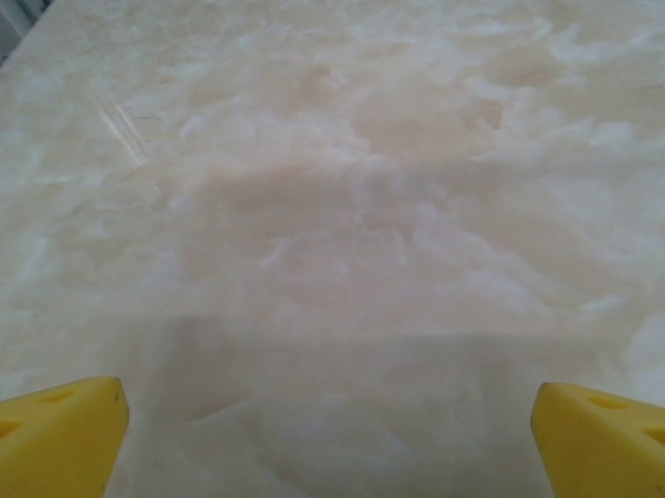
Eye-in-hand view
[request] Judging by depth only, is the point at (255, 117) nearer to the viewer than the point at (165, 443)? True or false?
[reply] false
[request] the point at (505, 216) vs the point at (42, 62), which is further away
[reply] point at (42, 62)
[request] Length of the straight line joining the point at (165, 443) and the point at (375, 54), in cm? Just the number.
[reply] 22.1
